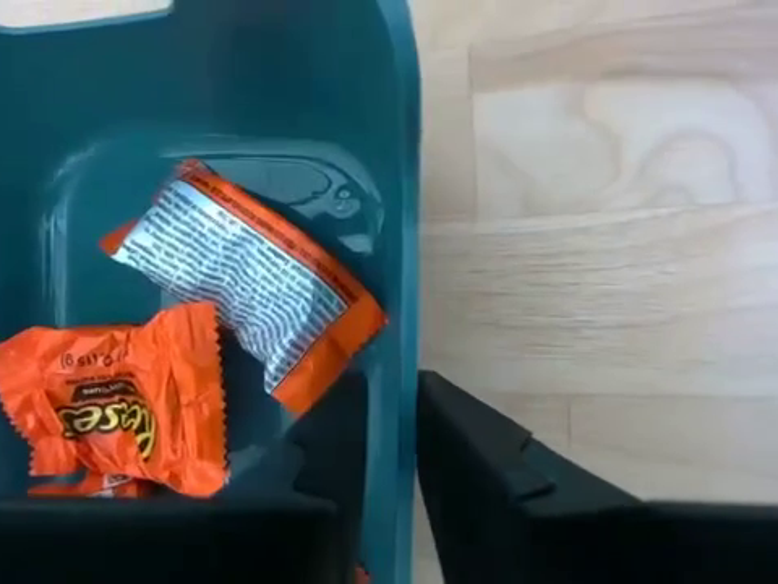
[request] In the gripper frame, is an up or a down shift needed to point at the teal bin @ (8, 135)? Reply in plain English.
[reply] It's up in the gripper's frame.
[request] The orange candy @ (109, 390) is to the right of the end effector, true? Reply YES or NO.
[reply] NO
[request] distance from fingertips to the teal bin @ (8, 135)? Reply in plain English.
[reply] Roughly 12.8 cm.
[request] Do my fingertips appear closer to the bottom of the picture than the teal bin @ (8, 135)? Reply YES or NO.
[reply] YES.
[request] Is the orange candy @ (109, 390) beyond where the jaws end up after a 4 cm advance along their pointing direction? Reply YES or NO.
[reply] NO
